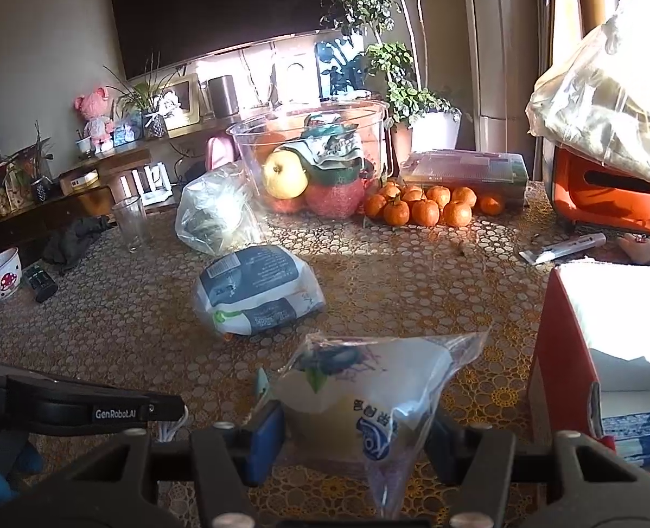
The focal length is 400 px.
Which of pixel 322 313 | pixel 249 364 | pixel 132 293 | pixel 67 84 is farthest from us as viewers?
pixel 67 84

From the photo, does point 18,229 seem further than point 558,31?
Yes

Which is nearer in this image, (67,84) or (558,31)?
(558,31)

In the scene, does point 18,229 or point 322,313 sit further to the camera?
point 18,229

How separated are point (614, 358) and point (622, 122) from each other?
284 mm

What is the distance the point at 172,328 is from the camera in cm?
41.2

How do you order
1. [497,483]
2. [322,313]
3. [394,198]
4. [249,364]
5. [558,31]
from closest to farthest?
[497,483] < [249,364] < [322,313] < [394,198] < [558,31]

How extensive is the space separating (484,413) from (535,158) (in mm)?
1464

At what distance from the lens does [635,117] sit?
0.332 meters

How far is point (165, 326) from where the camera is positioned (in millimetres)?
419

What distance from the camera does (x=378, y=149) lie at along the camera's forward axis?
1.871ft

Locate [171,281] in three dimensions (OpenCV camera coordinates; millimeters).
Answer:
(-203, 19, 507)

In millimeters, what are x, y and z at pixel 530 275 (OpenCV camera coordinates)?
(221, 7, 396)

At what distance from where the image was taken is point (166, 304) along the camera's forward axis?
1.499 feet

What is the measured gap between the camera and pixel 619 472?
58 millimetres

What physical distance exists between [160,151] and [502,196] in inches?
72.67

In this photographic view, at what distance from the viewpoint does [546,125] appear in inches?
15.45

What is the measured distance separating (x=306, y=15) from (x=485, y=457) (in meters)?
1.928

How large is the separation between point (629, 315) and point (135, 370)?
1.387ft

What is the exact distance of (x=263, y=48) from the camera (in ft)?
5.947

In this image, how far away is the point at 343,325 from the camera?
1.222 ft

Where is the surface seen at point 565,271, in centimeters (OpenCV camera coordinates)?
(14.1, 0.1, 20.9)

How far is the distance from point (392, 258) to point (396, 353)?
13.55 inches
